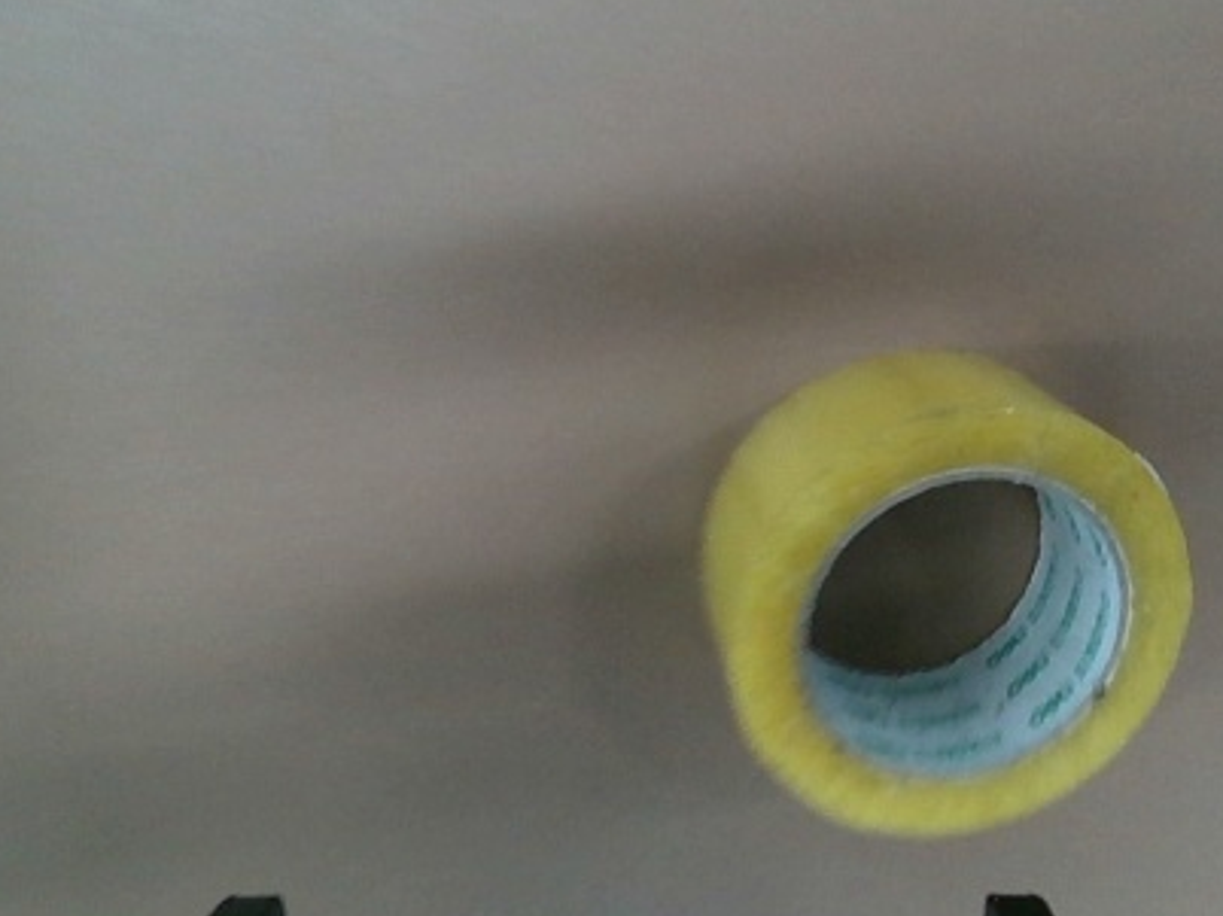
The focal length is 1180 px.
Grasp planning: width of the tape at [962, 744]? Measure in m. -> It measures about 0.106 m.
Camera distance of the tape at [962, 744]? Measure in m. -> Estimated at 0.288 m.
